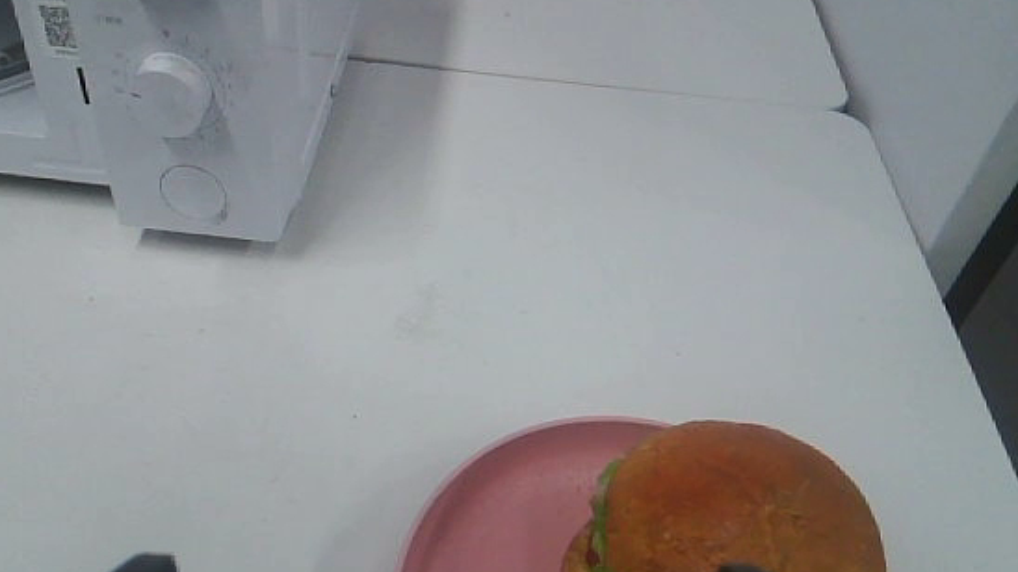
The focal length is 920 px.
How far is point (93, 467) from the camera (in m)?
0.43
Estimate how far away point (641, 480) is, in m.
0.34
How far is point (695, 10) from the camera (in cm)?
78.3
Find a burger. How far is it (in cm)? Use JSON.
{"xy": [710, 493], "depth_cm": 32.3}
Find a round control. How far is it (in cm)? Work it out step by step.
Position in the image: (169, 88)
Opposite edges: (152, 130), (187, 60)
Apparent size = √((187 − 152)² + (130 − 60)²) = 78 px
Physical size ≈ 3.9 cm
Depth = focal length × physical size ÷ apparent size = 920 × 3.9 ÷ 78 = 46.0 cm
